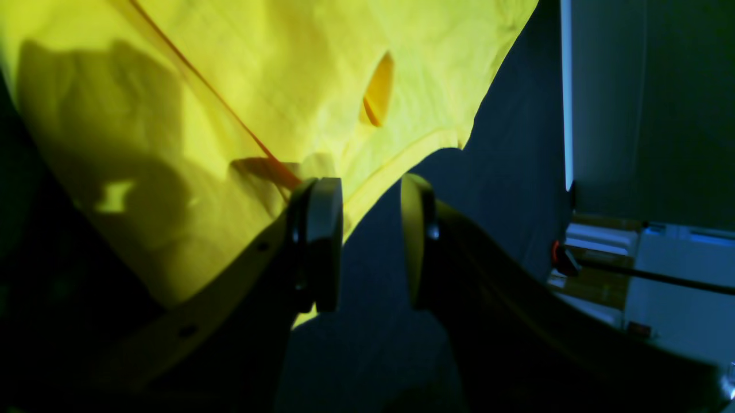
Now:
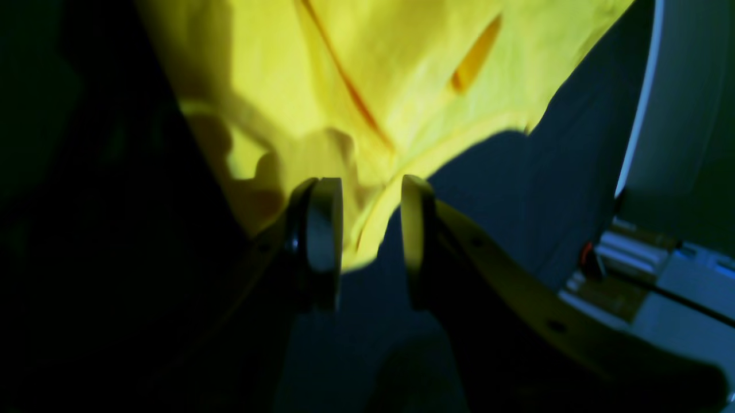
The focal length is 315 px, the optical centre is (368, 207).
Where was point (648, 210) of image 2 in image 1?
[601, 198]
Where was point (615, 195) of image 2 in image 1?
[567, 190]
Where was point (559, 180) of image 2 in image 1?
[507, 186]
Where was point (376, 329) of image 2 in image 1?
[351, 374]
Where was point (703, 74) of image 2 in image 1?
[611, 69]
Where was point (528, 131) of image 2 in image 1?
[462, 145]
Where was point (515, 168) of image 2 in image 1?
[459, 182]
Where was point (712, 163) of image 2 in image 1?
[643, 145]
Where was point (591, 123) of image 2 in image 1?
[523, 128]
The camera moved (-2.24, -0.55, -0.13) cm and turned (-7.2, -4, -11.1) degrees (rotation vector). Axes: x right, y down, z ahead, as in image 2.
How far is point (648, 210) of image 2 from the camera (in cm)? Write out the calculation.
Match in image 1: (601, 198)
Lens distortion: small
Without the rotation = (601, 198) rotated by (7.2, 4, 11.1) degrees = (639, 207)
Shift in x = 639 − 648 = -9 px, too small to triangulate
Depth by eye ≈ 62.6 cm
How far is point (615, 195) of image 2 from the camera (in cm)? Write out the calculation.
Match in image 1: (567, 190)
Lens distortion: small
Without the rotation = (567, 190) rotated by (7.2, 4, 11.1) degrees = (604, 192)
Shift in x = 604 − 615 = -11 px
Pixels from centre = 604 − 368 = 236 px
Depth = (focal length × move right − pixels from centre × move ahead) / shift = (315 × (-2.24) − 236 × (-0.13)) / (-11) = (-705.6 − (-30.68)) / (-11) = -674.92 / (-11) = 61.4 cm
